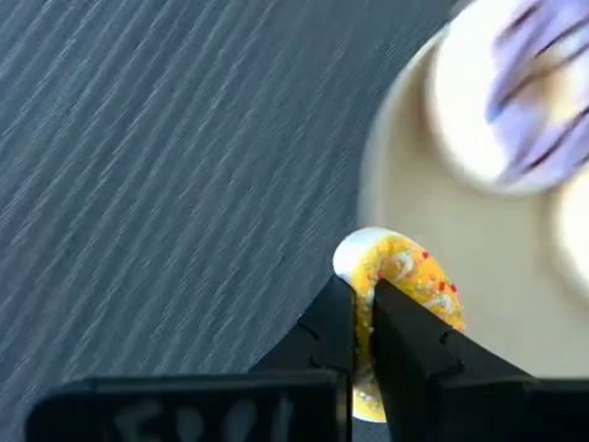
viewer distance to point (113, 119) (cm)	18
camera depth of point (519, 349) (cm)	19
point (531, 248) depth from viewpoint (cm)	20
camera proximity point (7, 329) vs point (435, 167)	point (7, 329)
